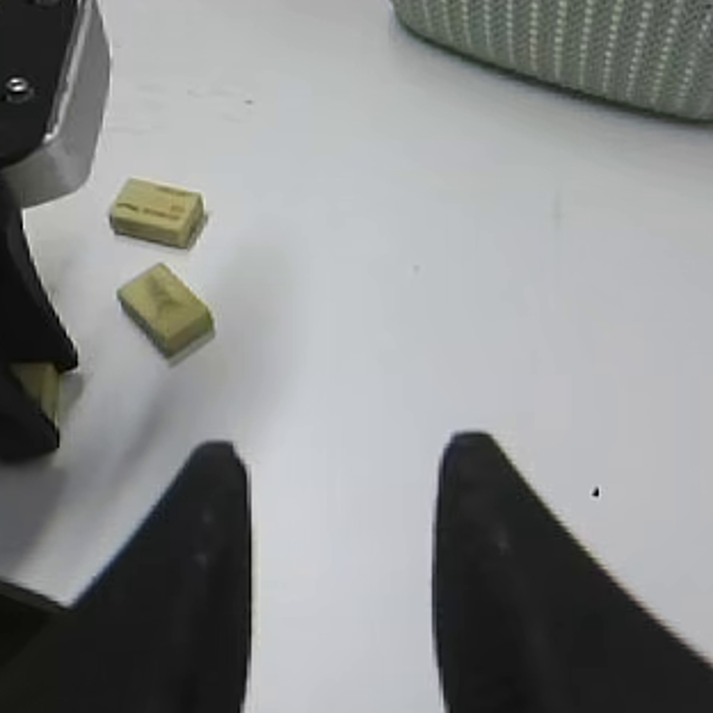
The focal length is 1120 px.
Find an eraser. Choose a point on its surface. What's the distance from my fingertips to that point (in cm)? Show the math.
Where the fingertips would meet: at (346, 531), depth: about 12.1 cm
Eraser: at (156, 298), depth: about 40.7 cm
Ahead = object depth - fingertip depth = 40.7 - 12.1 = 28.6 cm
Right of the fingertips: about -7.2 cm
Down from the fingertips: about -2.5 cm
Total distance = sqrt(ahead^2 + right^2 + down^2) = sqrt(28.6^2 + (-7.2)^2 + (-2.5)^2) = 29.6 cm
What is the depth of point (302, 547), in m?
0.358
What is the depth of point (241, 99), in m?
0.482
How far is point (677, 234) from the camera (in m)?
0.429
